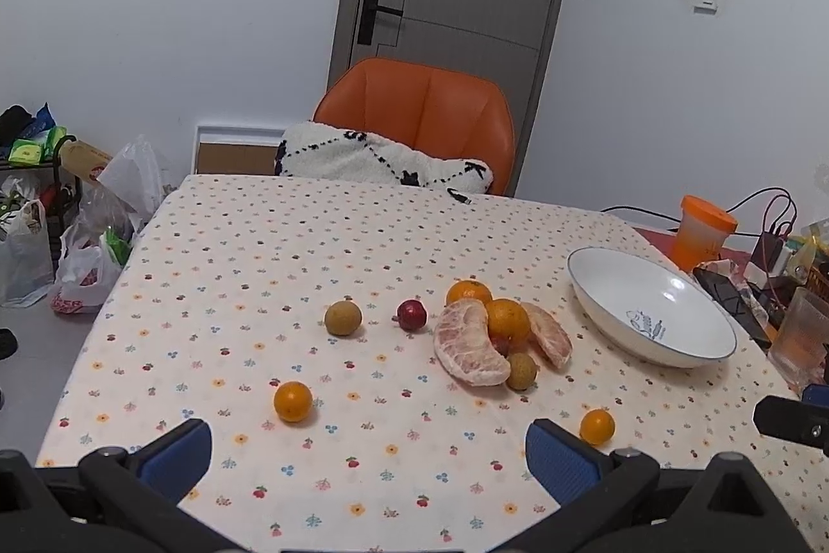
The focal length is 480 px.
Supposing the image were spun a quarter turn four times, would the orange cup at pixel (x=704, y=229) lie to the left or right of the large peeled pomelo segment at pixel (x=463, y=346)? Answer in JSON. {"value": "right"}
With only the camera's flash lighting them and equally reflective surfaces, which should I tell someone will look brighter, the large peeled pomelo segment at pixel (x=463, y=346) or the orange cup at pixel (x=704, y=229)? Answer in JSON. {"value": "the large peeled pomelo segment"}
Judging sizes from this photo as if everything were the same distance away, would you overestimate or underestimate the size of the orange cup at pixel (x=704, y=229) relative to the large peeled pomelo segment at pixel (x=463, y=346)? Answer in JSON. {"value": "underestimate"}
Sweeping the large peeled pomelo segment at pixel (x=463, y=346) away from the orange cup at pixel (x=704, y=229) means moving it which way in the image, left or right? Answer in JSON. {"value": "left"}
